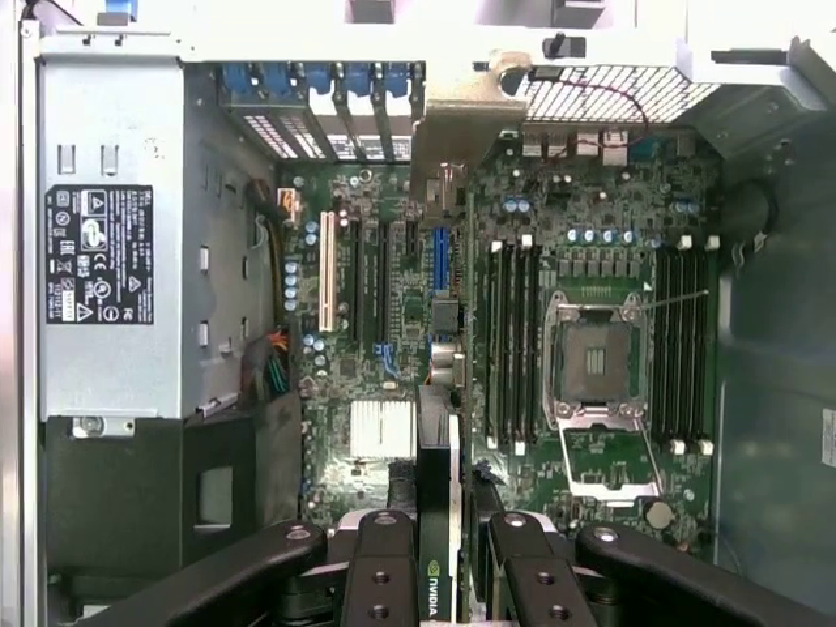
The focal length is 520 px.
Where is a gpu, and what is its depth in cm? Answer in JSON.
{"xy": [439, 459], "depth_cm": 12.7}
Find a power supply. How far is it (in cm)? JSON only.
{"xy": [170, 327], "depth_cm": 23.7}
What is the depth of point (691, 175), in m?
0.377
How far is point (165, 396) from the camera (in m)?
0.237
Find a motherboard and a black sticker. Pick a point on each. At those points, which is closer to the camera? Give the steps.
Motherboard: at (392, 302), depth ≈ 38.1 cm
Black sticker: at (101, 255), depth ≈ 23.6 cm
Compare the depths: 23.6 < 38.1
Closer to the camera: black sticker
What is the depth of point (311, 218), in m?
0.381
